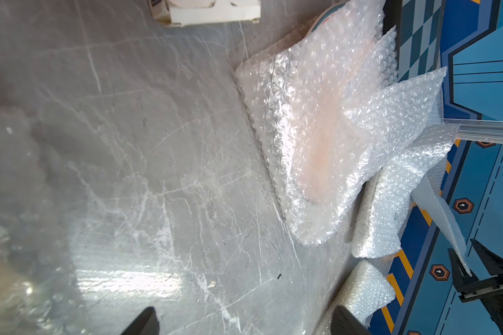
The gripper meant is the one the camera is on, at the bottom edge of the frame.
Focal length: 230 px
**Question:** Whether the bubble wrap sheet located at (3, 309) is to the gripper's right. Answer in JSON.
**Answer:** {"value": false}

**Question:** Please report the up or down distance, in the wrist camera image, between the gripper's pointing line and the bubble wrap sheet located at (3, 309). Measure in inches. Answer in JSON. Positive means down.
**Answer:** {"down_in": -0.3}

